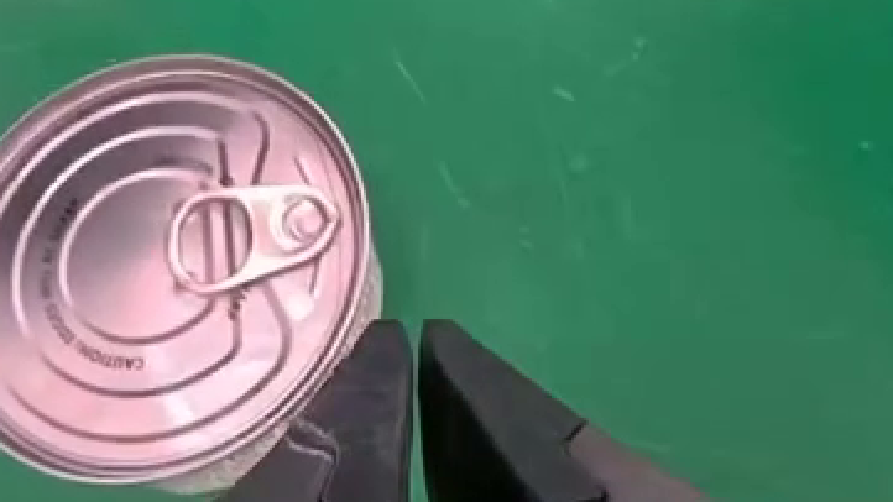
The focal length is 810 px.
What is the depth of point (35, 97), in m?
0.21
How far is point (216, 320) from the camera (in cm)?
14.5
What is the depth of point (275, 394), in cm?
13.8
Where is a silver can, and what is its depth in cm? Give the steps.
Position in the image: (159, 278)
Edge pixels: (8, 450), (298, 90)
Apparent size = √((298 − 8)² + (450 − 90)²) = 462 px
Actual size ≈ 8.1 cm
Distance = focal length × actual size ÷ apparent size = 810 × 8.1 ÷ 462 = 14.2 cm
